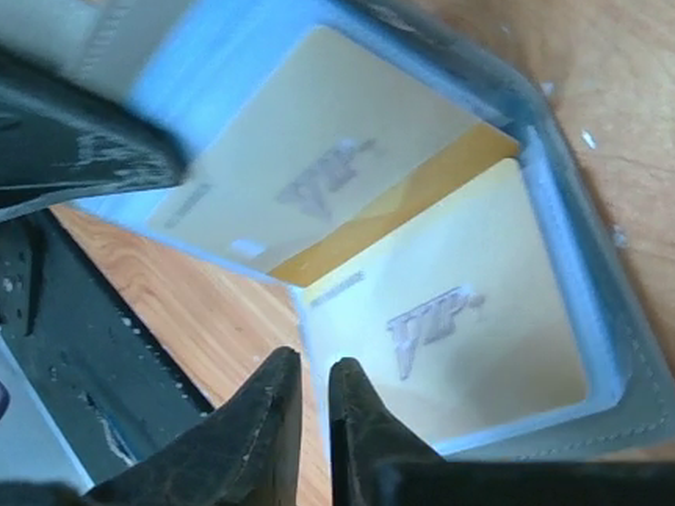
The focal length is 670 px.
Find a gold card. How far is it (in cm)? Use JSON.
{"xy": [442, 306], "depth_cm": 16.2}
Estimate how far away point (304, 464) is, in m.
0.231
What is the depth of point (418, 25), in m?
0.128
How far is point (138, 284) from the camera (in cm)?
29.4
